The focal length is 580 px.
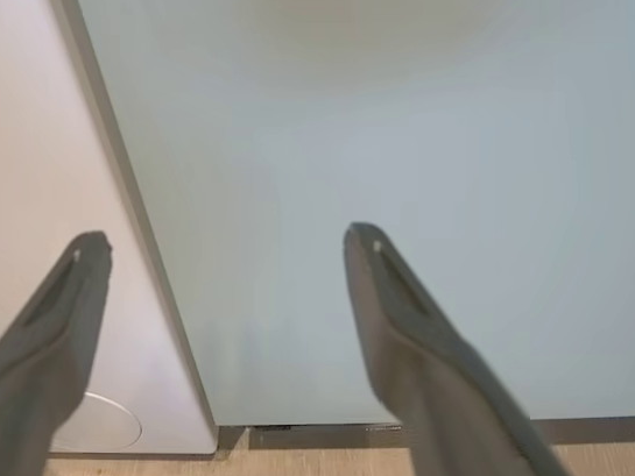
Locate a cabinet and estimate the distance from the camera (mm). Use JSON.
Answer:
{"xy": [477, 45], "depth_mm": 251}

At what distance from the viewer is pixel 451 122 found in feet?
0.92

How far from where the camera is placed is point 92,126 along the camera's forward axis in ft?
0.89

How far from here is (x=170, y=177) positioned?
11.59 inches

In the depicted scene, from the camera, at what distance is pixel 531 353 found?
41.6 cm

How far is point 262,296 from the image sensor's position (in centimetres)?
36.5

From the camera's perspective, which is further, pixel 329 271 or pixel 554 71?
pixel 329 271

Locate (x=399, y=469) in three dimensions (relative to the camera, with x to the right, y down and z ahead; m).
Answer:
(0.069, 0.203, 0.541)

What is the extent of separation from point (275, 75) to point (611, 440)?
18.75 inches

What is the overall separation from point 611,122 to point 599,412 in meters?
0.28

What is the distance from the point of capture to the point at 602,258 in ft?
1.15

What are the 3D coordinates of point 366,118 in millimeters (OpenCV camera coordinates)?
(23, -57, 274)

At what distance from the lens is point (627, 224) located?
0.33 m

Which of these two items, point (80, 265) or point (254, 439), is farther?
point (254, 439)

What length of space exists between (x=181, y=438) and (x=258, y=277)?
22.4 centimetres

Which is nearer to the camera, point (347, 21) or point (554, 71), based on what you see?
point (347, 21)

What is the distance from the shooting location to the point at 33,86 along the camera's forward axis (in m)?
0.25
